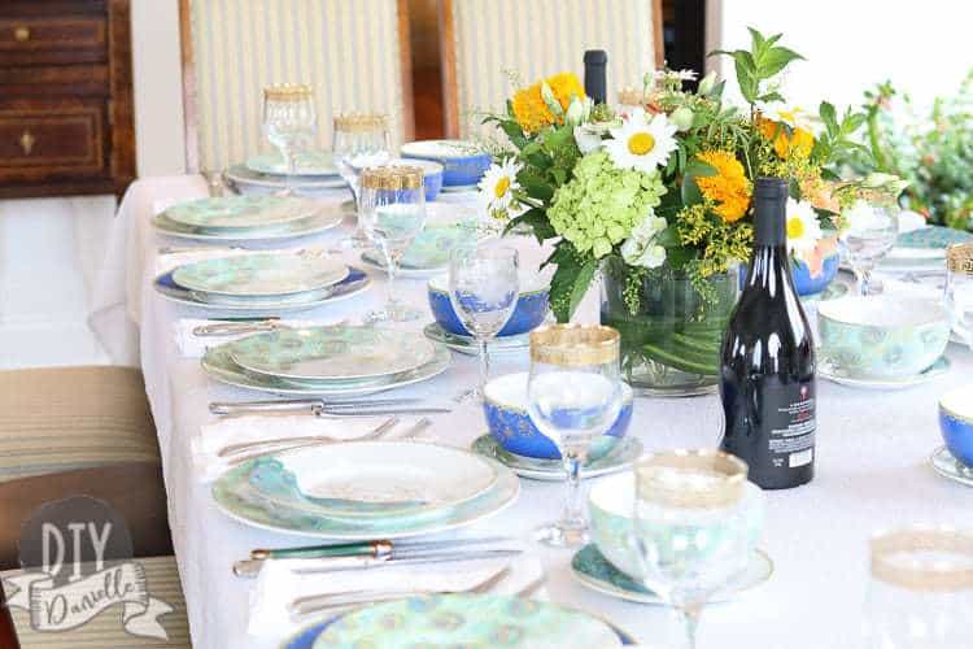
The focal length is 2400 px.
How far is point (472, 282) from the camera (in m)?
2.408
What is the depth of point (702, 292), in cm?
244.6
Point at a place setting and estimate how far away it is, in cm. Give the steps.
Pixel: (262, 282)
Edges: (153, 284), (369, 279)
Apparent size = √((369 - 153)² + (284 - 279)²) = 216 px
Actual size ≈ 26.7 cm
Depth = focal length × actual size / apparent size = 2400 × 26.7 / 216 = 296.7 cm
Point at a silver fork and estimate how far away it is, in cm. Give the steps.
Pixel: (383, 596)
Edges: (287, 606), (507, 575)
Apparent size = √((507 - 287)² + (606 - 575)²) = 222 px
Actual size ≈ 18.2 cm
Depth = focal length × actual size / apparent size = 2400 × 18.2 / 222 = 196.8 cm
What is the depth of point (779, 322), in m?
2.213
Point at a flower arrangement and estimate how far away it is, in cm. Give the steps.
Pixel: (668, 196)
Edges: (509, 227), (863, 149)
Apparent size = √((863 - 509)² + (227 - 149)²) = 362 px
Actual size ≈ 36.7 cm
Depth = focal length × actual size / apparent size = 2400 × 36.7 / 362 = 243.3 cm
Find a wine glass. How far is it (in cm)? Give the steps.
Pixel: (574, 408)
Edges: (566, 545), (576, 327)
Apparent size = √((576 - 566)² + (545 - 327)²) = 218 px
Actual size ≈ 18.5 cm
Depth = focal length × actual size / apparent size = 2400 × 18.5 / 218 = 203.7 cm
